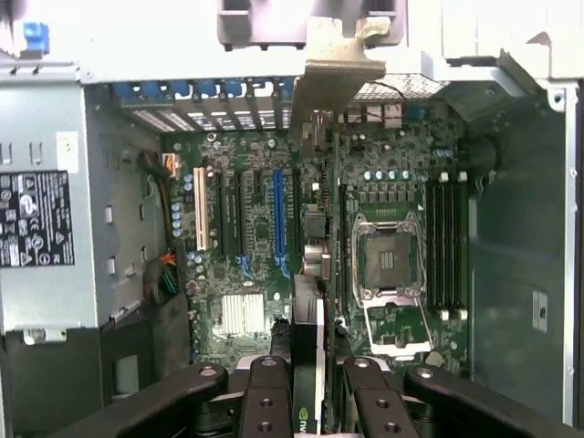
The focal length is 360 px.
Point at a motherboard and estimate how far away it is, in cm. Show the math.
Position in the image: (363, 214)
Endpoints: (186, 251), (466, 236)
Apparent size = sqrt((466 - 186)**2 + (251 - 236)**2) = 280 px
Physical size ~ 30.5 cm
Distance from the camera = focal length * physical size / apparent size = 360 * 30.5 / 280 = 39.2 cm
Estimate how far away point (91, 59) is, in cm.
23.0
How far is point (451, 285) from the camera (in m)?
0.393
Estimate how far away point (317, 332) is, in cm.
12.7
